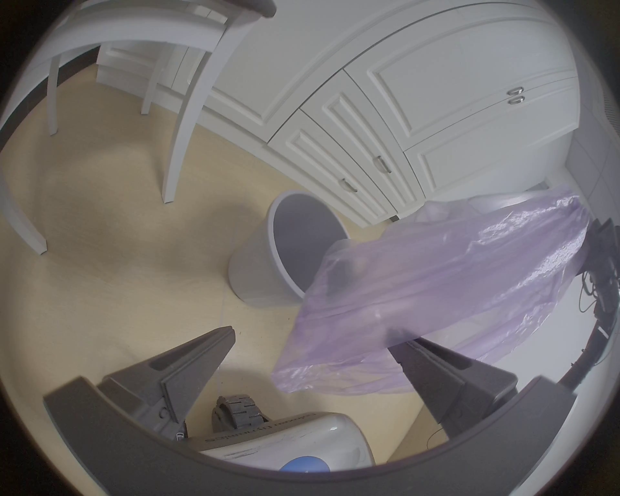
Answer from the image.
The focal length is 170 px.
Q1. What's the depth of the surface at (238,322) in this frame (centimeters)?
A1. 36.6 cm.

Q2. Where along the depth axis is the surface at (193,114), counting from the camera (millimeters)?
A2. 173 mm.

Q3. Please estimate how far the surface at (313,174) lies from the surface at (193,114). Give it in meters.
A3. 0.568 m.

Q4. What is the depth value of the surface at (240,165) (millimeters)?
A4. 538 mm.

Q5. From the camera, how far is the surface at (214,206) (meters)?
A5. 0.419 m.

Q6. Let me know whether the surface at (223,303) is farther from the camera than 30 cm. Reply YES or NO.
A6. YES.

